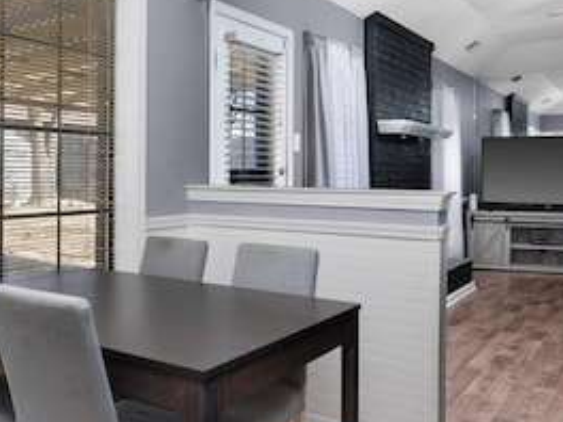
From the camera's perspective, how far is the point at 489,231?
796 cm

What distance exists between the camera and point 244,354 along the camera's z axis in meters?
1.56

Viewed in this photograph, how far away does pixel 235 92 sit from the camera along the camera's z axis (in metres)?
3.68

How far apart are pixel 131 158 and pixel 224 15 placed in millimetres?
1093

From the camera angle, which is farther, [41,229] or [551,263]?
[551,263]

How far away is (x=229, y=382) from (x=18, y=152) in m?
1.55

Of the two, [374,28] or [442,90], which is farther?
[442,90]

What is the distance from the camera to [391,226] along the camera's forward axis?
2893mm

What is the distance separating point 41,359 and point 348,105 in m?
3.59

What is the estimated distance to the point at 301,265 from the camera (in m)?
2.46

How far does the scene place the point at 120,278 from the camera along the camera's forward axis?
2.52 m

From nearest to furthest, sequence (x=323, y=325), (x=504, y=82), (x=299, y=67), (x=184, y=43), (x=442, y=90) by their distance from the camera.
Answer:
(x=323, y=325) → (x=184, y=43) → (x=299, y=67) → (x=442, y=90) → (x=504, y=82)

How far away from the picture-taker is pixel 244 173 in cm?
379

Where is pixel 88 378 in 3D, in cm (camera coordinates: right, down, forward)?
(-45, 38, 139)

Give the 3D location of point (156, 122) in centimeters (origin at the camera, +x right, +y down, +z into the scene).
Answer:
(-66, -46, 314)

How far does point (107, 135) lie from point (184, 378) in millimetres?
1824

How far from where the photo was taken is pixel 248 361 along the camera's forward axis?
158cm

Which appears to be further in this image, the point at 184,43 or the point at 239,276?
the point at 184,43

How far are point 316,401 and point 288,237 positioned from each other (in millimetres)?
803

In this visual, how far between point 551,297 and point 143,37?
5.07m

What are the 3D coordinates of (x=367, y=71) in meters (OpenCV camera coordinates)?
(0.66, -1.12, 4.95)

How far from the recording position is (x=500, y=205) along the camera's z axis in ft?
26.5

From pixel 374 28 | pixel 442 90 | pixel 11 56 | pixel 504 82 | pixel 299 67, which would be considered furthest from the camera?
pixel 504 82
